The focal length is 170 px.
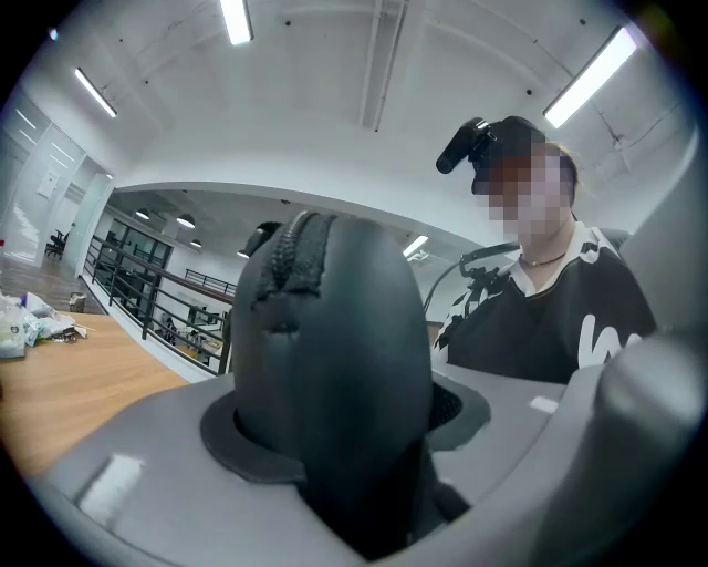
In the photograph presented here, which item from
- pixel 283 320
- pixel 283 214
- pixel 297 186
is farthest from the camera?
pixel 283 214

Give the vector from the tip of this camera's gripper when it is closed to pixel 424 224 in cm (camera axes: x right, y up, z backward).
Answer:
(74.0, 60.6, -145.2)

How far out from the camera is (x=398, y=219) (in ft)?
5.287

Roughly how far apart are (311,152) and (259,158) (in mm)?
633

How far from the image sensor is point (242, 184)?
151.5 centimetres

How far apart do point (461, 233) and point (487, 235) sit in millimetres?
395

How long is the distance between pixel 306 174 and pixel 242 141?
1248 millimetres

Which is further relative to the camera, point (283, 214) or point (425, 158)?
point (283, 214)

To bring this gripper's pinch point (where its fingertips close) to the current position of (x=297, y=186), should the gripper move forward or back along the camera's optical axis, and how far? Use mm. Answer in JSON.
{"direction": "forward", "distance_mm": 1432}

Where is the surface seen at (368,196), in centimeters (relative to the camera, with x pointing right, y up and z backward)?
(18.7, 82.8, -157.1)

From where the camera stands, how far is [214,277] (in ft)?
20.762

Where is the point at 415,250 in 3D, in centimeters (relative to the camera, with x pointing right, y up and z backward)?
(147.9, 63.7, -361.8)

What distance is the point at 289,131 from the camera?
66.17 inches

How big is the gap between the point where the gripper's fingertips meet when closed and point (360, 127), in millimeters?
2621

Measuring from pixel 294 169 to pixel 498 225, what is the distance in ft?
8.238

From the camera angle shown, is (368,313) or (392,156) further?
(392,156)

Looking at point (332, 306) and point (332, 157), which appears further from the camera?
point (332, 157)

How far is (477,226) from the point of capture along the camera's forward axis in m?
1.599

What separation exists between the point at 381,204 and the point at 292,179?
960 millimetres

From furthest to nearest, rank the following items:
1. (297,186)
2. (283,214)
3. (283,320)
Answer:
(283,214)
(297,186)
(283,320)

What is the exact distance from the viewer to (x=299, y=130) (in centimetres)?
169.1

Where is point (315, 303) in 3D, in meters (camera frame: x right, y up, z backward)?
(-0.018, -0.013, -0.085)

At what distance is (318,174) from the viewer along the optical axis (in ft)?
5.194

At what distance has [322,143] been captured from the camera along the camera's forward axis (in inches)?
65.59

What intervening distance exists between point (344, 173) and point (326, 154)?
14.25 inches

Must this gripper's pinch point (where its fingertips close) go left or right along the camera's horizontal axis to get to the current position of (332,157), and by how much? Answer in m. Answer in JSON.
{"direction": "left", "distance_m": 0.210}

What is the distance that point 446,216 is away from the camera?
5.214ft
